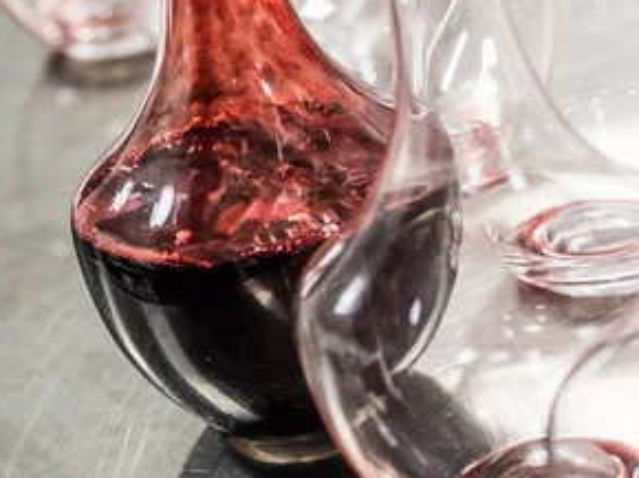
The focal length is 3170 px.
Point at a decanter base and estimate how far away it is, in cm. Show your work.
Location: (285, 448)
Opposite edges: (232, 448), (336, 450)
Size in the image = sqrt((336 - 232)**2 + (450 - 448)**2) = 104 px
Physical size ~ 2.9 cm
Distance = focal length * physical size / size in the image = 3170 * 2.9 / 104 = 88.4 cm
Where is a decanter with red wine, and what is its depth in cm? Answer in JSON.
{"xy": [219, 104], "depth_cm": 89.3}
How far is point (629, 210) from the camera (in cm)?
87.7
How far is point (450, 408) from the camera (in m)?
0.82
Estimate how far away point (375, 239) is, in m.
0.83
